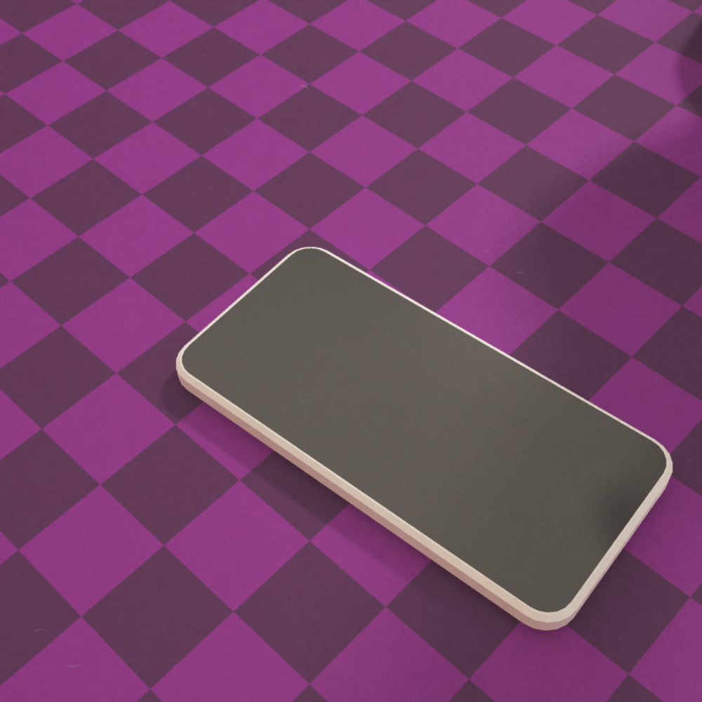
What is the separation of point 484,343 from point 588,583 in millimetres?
83

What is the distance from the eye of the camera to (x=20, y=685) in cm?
26.8

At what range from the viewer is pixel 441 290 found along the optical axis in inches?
13.73

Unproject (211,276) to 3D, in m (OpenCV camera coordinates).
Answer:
(-0.047, -0.025, 0.354)

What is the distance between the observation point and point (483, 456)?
29.8 cm

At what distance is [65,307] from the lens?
13.67 inches

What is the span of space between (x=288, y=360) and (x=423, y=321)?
0.045 metres

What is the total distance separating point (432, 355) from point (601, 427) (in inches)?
2.17

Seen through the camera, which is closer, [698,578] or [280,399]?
[698,578]

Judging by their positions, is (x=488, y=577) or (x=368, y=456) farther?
(x=368, y=456)

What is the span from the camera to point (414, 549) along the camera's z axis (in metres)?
0.290

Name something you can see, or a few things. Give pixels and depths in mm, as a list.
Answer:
- phone (431, 432): 304 mm

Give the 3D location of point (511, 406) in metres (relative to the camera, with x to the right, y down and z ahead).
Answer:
(0.048, 0.017, 0.309)

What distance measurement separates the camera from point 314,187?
14.99 inches

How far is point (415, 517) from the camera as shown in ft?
0.940

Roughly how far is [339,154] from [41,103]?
123mm

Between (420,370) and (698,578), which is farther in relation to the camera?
(420,370)

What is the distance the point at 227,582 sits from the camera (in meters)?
0.285
